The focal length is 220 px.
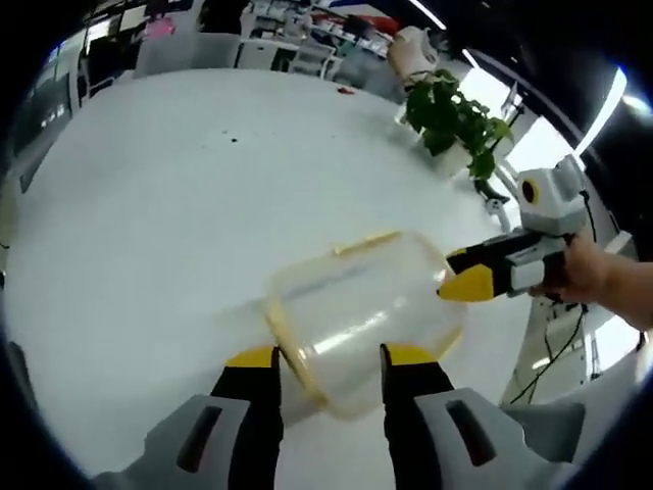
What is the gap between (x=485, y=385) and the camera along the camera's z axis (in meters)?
0.215

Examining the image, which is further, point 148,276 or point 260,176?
point 260,176

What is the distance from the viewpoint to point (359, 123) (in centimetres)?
54.6

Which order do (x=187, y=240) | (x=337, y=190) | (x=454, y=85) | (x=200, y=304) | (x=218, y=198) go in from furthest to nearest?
(x=454, y=85)
(x=337, y=190)
(x=218, y=198)
(x=187, y=240)
(x=200, y=304)

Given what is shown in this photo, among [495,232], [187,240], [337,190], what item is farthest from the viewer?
[495,232]

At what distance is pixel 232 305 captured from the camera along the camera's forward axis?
0.173m

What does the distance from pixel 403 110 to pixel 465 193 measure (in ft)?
1.285

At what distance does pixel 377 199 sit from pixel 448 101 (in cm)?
39.2

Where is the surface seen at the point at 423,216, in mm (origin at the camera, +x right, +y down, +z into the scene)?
(172, -55, 378)

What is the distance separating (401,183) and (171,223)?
1.328ft

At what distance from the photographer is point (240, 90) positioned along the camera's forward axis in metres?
0.431

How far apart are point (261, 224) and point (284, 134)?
22.3 cm

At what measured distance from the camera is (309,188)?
0.976 ft

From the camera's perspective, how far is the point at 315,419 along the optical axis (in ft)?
0.463

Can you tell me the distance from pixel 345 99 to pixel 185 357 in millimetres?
845

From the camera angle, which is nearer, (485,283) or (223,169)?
(485,283)

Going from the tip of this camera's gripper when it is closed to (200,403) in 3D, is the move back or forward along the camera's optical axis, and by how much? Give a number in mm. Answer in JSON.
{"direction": "back", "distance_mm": 76}

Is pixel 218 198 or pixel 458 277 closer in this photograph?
pixel 458 277

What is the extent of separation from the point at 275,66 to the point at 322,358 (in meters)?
2.944

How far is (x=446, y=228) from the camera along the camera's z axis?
1.293 feet

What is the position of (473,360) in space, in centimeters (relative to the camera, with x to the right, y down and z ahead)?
(20.9, 16.9, 23.5)

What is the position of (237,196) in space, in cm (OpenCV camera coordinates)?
(-11.5, -6.0, 24.0)

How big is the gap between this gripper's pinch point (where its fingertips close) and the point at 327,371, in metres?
0.069

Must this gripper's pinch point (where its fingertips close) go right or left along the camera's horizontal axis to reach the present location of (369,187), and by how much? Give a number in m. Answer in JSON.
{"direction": "right", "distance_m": 0.067}

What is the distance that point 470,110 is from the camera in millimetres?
417

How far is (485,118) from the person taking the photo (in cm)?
42.1

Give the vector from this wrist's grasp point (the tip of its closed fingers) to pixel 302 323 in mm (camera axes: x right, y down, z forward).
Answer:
(-23, 17, 57)
